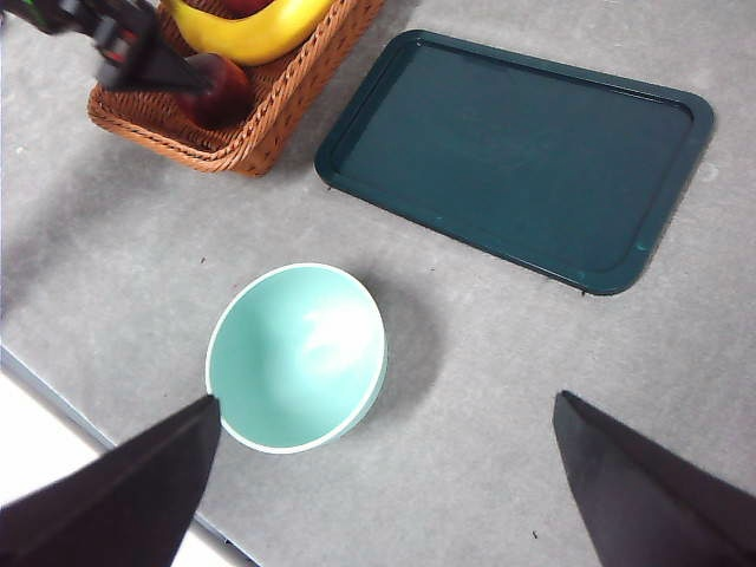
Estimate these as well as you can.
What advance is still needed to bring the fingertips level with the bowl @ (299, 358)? 0.239 m.
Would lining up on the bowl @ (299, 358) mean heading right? No.
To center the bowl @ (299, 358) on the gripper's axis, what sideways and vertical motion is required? 0.065 m to the left / 0.121 m down.
